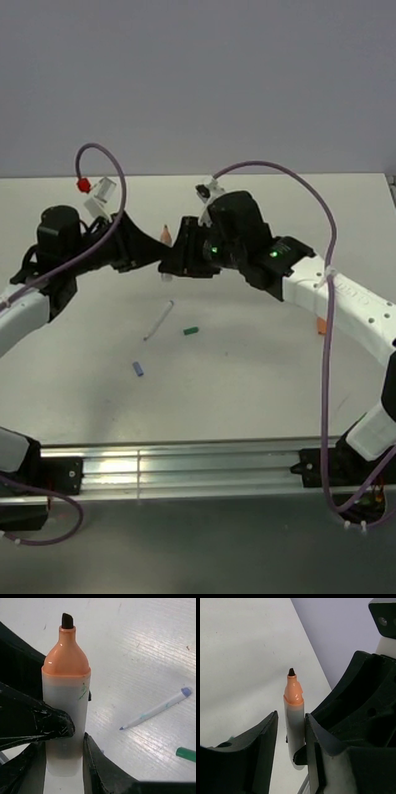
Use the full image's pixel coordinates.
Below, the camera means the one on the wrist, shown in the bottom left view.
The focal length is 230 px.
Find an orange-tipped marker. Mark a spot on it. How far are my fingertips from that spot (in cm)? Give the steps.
Where the fingertips would meet: at (64, 741), depth ≈ 14.9 cm
Orange-tipped marker: at (67, 699), depth ≈ 11.2 cm
Ahead = object depth - fingertip depth = 11.2 - 14.9 = -3.7 cm
Right of the fingertips ≈ 0.3 cm
Down from the fingertips ≈ -2.5 cm
Distance = √(ahead² + right² + down²) = √((-3.7)² + 0.3² + (-2.5)²) = 4.5 cm
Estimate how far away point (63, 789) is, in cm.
43.6
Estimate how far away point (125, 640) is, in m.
0.35
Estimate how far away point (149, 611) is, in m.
0.33
